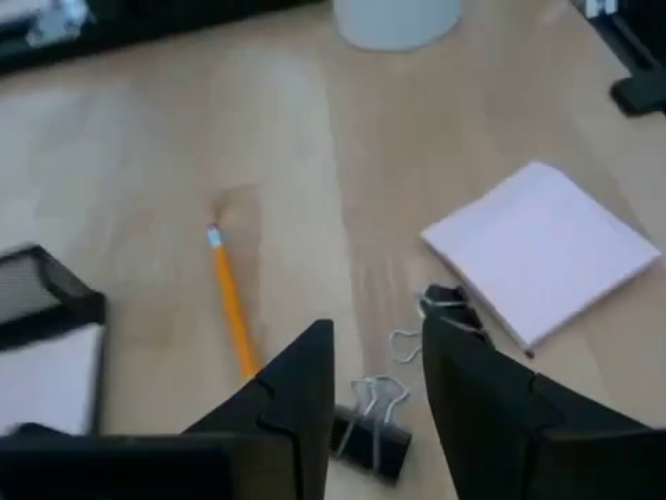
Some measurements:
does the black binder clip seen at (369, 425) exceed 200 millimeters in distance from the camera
no

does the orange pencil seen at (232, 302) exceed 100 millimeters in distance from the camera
yes

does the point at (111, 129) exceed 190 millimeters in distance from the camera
yes

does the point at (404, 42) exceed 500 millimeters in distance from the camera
no

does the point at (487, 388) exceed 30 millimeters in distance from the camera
yes

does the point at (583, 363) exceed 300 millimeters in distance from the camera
no

